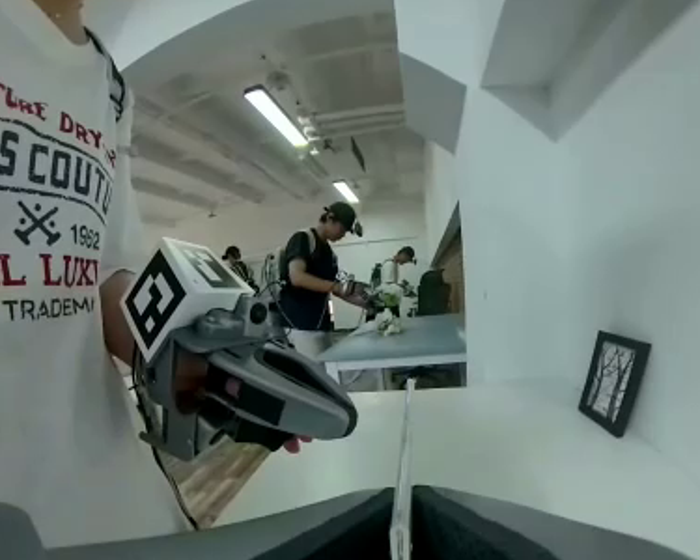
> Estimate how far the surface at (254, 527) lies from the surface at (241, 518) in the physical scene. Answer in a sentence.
Between the surface at (241, 518) and the surface at (254, 527), the distance is 12.8 inches.
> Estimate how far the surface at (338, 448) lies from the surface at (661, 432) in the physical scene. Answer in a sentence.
Between the surface at (661, 432) and the surface at (338, 448), the distance is 19.4 inches.
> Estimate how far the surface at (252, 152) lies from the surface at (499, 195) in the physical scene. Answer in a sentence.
Between the surface at (499, 195) and the surface at (252, 152), the distance is 163.9 inches.
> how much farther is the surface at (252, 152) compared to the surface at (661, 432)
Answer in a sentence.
The depth offset of the surface at (252, 152) relative to the surface at (661, 432) is 150.6 inches.
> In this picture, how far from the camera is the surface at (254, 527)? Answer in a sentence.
The range from the camera to the surface at (254, 527) is 2.2 inches.
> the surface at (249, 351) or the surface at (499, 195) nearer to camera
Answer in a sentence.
When the surface at (249, 351) and the surface at (499, 195) are compared by distance to the camera, the closer is the surface at (249, 351).
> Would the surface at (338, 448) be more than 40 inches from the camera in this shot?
no
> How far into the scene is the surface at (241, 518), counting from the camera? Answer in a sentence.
In this image, the depth of the surface at (241, 518) is roughly 10.6 inches.
